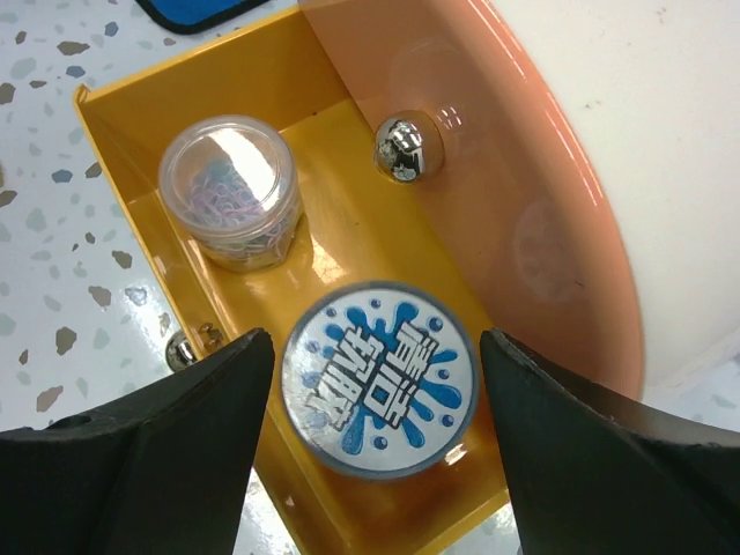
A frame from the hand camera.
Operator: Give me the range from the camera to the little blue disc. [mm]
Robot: 139 millimetres from the camera.
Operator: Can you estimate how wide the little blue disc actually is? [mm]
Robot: My estimate is 60 millimetres.
